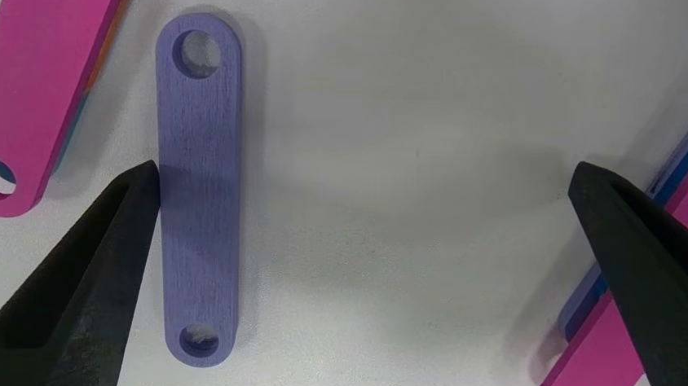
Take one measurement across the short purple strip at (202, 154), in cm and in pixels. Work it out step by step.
Real span ≈ 8.7 cm
Edge pixels: (198, 13), (208, 366)
Span in the image = sqrt((208 - 198)^2 + (366 - 13)^2) = 353 px
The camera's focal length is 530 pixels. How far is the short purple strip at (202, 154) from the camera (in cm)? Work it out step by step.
Distance from the camera = focal length * real span / span in the image = 530 * 8.7 / 353 = 13.1 cm
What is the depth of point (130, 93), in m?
0.121
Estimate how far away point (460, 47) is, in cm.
11.8
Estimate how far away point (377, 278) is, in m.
0.136
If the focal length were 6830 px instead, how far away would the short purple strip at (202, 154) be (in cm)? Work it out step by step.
Distance from the camera = focal length * real span / span in the image = 6830 * 8.7 / 353 = 168.3 cm
